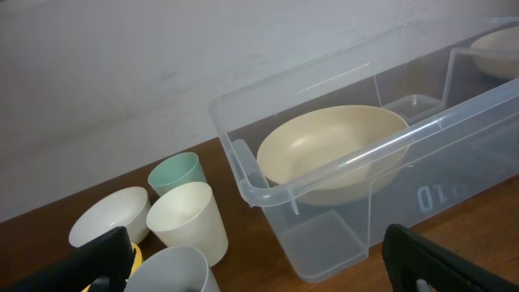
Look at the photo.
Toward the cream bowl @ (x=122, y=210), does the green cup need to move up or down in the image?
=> down
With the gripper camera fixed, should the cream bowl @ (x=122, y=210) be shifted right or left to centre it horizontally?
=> right
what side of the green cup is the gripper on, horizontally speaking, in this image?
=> right
